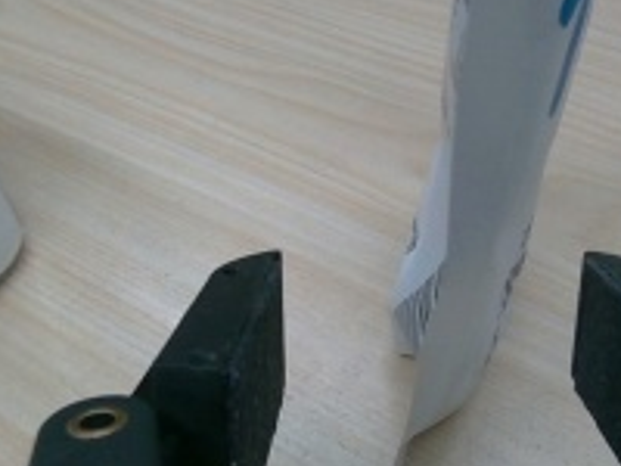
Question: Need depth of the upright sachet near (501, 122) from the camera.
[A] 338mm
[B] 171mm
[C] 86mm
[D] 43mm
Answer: [C]

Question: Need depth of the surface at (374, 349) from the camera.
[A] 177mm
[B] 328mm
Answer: [A]

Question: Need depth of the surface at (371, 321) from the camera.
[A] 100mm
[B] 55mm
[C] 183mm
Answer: [C]

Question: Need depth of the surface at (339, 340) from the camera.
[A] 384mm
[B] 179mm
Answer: [B]

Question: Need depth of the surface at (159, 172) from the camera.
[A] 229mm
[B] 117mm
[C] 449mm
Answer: [A]

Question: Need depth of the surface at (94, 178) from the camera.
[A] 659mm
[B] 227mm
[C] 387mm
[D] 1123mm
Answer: [B]

